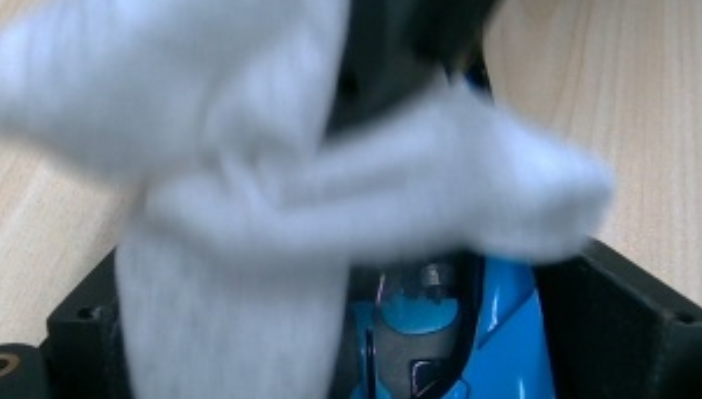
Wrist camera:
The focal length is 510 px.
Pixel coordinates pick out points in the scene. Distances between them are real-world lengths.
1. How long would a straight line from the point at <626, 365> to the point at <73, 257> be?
around 10.9 centimeters
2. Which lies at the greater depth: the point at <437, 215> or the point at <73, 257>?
the point at <73, 257>
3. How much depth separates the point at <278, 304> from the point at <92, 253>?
around 6.4 centimeters
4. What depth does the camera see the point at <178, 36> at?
around 4.9 centimeters
